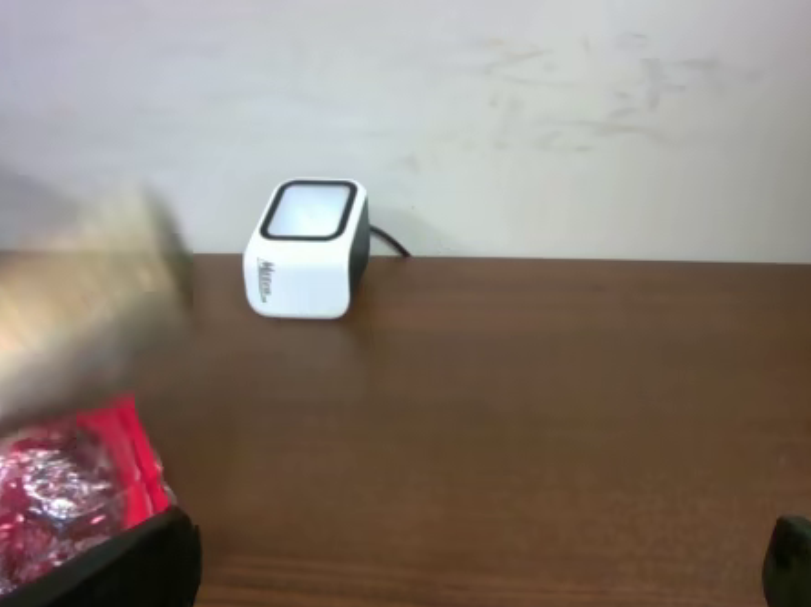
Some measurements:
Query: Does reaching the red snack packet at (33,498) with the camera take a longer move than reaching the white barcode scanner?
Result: No.
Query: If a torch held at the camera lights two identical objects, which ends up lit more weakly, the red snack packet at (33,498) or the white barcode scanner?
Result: The white barcode scanner.
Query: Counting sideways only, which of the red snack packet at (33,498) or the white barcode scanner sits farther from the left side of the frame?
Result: The white barcode scanner.
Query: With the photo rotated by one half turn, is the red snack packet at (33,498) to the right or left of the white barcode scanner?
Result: Right.
